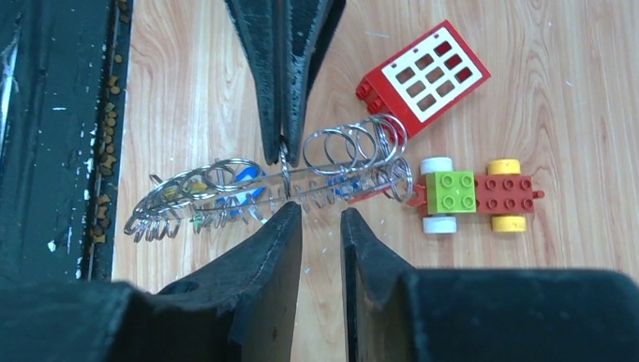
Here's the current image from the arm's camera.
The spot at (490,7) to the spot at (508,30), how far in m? 0.029 m
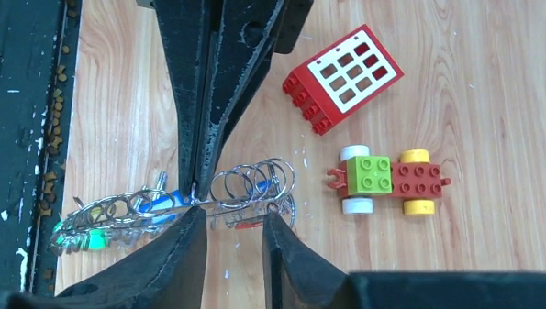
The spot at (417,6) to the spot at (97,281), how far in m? 0.468 m
